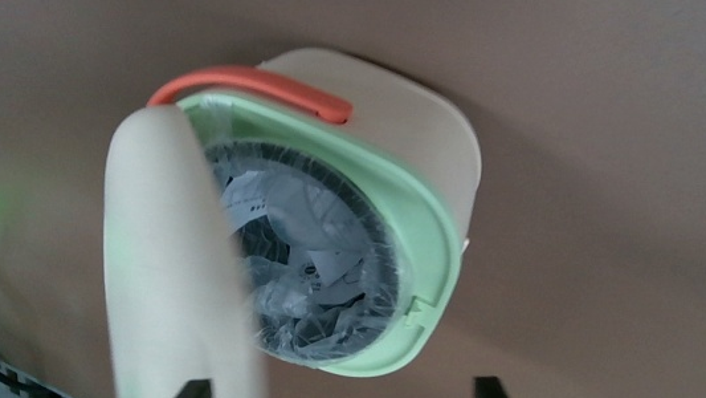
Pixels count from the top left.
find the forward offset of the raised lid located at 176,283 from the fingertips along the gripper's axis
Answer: ~5.8cm.
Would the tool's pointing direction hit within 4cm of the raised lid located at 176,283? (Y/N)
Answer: N.
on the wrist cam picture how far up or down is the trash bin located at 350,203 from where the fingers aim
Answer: Up 3.9cm.
